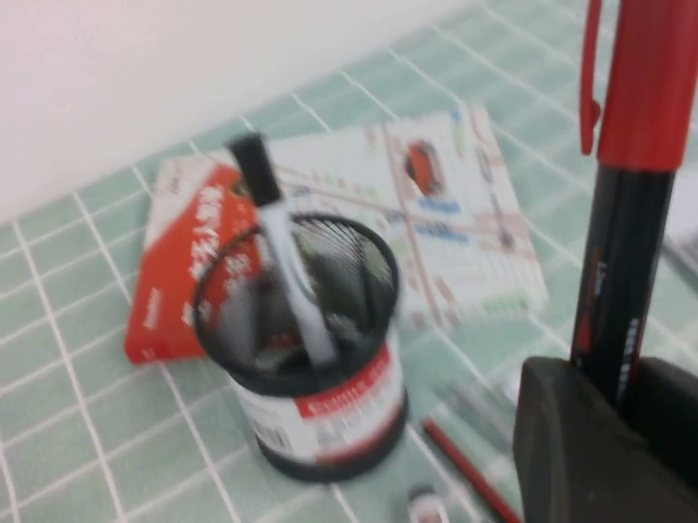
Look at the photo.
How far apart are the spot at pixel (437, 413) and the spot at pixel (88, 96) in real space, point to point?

32.6 cm

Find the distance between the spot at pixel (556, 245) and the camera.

42.0 cm

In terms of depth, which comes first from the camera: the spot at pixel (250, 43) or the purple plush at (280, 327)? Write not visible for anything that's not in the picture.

not visible

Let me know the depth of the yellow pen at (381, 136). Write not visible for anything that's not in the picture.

not visible

